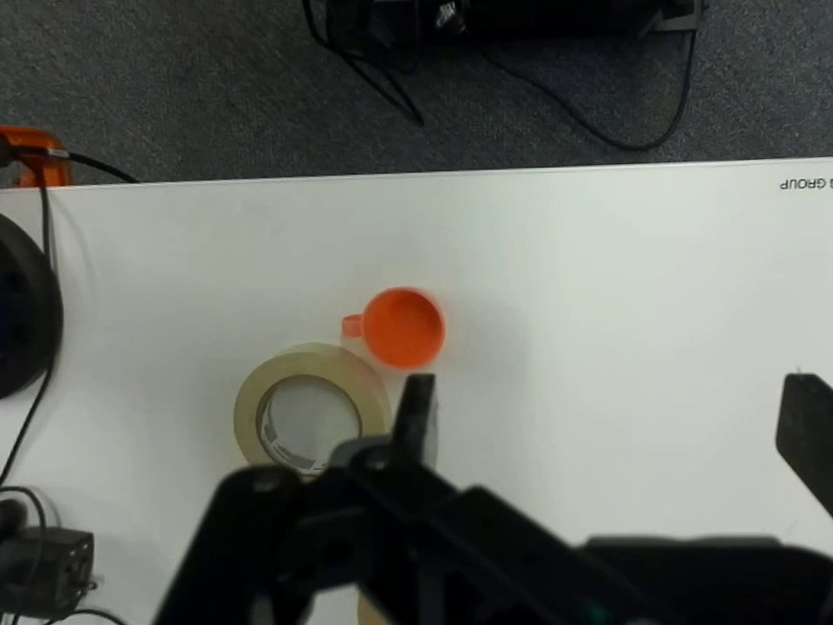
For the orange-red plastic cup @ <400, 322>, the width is 6 cm.
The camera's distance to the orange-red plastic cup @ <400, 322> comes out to 46 cm.
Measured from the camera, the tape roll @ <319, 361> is 46 cm away.
